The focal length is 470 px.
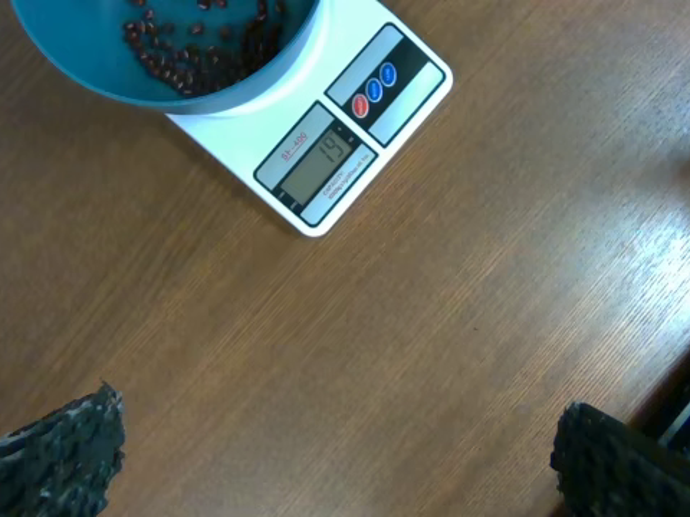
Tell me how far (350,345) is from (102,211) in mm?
200

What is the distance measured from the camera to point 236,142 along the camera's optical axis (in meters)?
0.312

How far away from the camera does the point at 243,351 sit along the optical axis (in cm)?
32.8

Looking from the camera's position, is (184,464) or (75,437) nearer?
(75,437)

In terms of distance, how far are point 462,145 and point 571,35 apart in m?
0.117

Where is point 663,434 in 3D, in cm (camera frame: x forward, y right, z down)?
(30.9, 21.4, 11.8)

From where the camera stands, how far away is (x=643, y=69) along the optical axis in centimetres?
33.8

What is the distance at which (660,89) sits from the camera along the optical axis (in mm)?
337

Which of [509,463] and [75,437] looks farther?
[509,463]

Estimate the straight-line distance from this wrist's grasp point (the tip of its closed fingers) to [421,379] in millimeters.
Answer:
243

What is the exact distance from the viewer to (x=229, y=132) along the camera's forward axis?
0.312 meters

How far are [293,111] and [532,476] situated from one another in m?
0.301

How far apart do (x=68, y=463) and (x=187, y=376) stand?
0.263 m

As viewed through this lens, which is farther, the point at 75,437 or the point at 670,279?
the point at 670,279

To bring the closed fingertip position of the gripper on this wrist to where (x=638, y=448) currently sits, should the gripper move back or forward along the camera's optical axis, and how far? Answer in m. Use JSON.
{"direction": "back", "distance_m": 0.021}

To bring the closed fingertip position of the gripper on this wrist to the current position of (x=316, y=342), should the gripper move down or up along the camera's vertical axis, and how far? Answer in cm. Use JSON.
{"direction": "down", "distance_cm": 2.5}

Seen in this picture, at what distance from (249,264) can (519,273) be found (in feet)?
0.629

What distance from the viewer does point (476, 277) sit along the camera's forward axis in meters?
0.330

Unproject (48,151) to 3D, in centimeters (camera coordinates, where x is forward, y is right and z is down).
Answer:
(33.6, -21.4, -7.7)

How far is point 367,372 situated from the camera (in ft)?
1.073

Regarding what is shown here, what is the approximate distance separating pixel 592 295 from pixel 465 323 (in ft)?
0.309

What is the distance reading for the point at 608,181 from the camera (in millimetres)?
334

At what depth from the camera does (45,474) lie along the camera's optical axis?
0.072 meters

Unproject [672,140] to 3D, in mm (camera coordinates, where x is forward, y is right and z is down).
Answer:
(335, 238, -86)

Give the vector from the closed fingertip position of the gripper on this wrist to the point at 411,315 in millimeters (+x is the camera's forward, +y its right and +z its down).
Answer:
(234, 47, 6)
